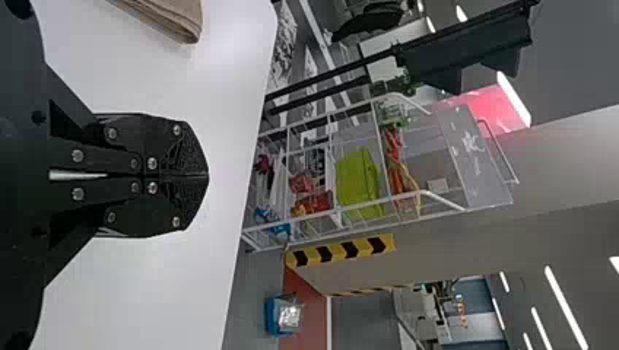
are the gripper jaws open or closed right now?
The jaws look closed, with the two black fingers pressed together.

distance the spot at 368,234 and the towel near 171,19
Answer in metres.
Approximately 1.93 meters.

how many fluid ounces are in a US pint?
There are 16 US fluid ounces in a US pint.

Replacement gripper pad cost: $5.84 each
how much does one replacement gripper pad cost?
One replacement gripper pad costs $5.84.

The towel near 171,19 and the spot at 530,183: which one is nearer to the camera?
The towel near 171,19.

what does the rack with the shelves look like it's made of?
It seems to be made of white-painted metal wire or tubing.

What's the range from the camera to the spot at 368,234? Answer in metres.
Approximately 2.16 meters.

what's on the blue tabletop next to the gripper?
The tabletop is white, not blue; there's a brown folded cloth on it.

